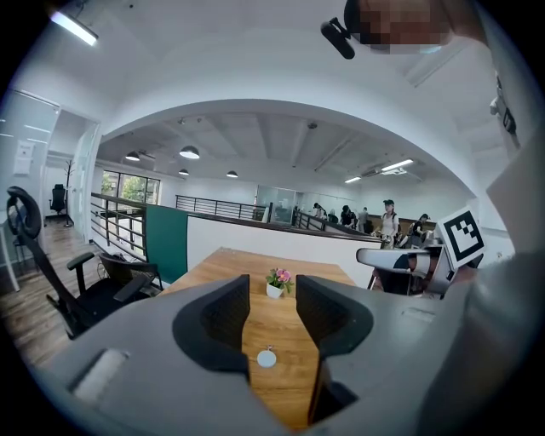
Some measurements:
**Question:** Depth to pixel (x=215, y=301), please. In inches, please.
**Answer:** roughly 2.7 in

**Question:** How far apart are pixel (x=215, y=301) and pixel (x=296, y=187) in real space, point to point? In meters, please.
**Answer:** roughly 5.501 m

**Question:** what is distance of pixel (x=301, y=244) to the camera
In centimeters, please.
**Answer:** roughly 98.8 cm

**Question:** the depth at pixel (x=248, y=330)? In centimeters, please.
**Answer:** roughly 32.8 cm

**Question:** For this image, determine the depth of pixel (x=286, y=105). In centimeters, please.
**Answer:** roughly 98.8 cm

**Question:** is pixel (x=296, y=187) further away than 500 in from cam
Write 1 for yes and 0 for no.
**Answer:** 0

